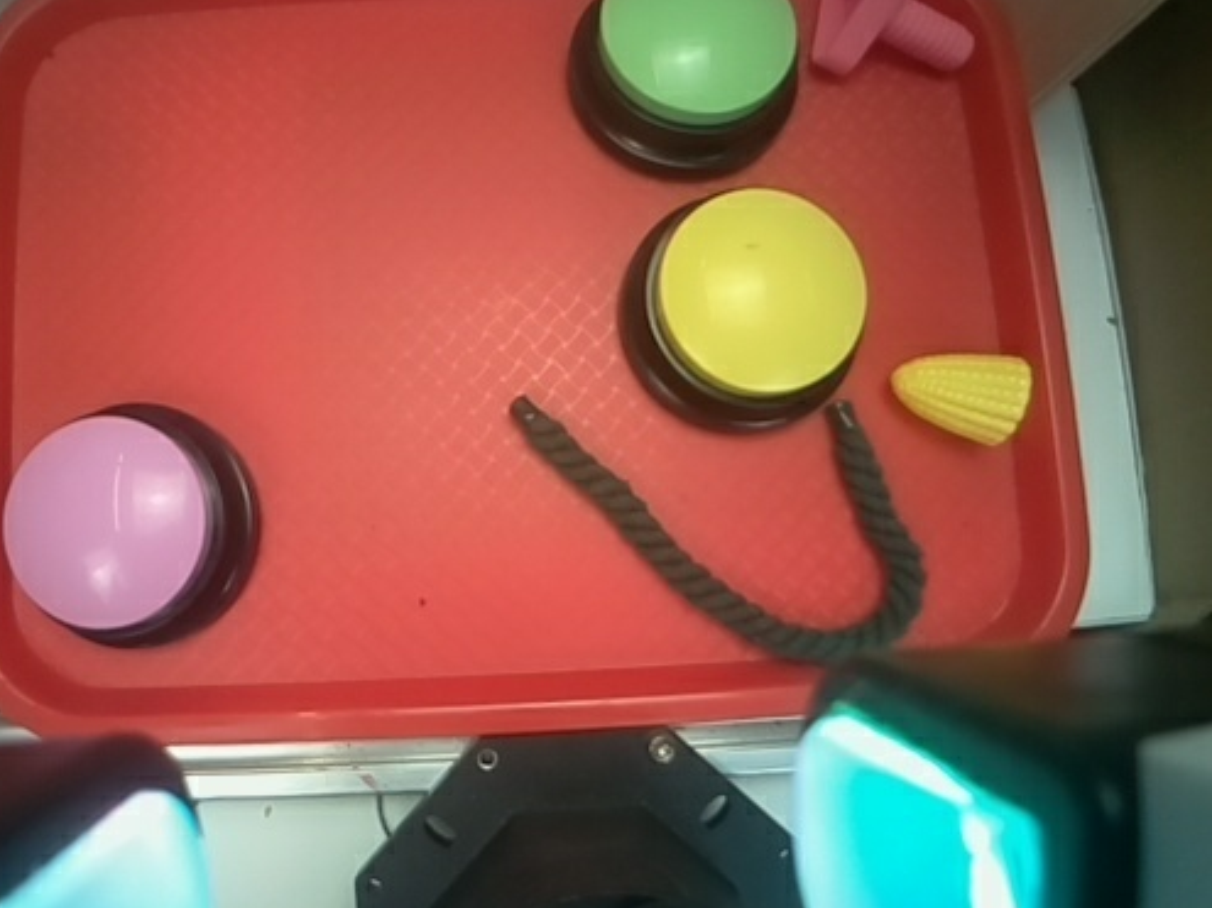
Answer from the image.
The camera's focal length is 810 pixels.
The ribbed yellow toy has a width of 3 centimetres.
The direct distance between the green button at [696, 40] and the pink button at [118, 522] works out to 26 centimetres.
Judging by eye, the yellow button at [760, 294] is 27 centimetres from the camera.
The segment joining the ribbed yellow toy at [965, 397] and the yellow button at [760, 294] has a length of 9 centimetres.
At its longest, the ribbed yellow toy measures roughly 5 centimetres.
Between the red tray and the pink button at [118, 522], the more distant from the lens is the red tray.
